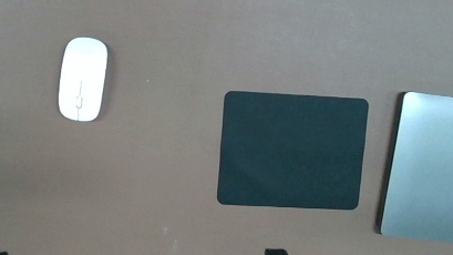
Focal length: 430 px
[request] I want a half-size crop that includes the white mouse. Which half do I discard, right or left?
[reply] right
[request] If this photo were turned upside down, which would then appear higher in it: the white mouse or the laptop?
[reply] the laptop
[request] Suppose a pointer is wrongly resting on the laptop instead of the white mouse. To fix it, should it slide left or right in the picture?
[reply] left
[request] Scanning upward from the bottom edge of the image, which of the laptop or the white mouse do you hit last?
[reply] the white mouse
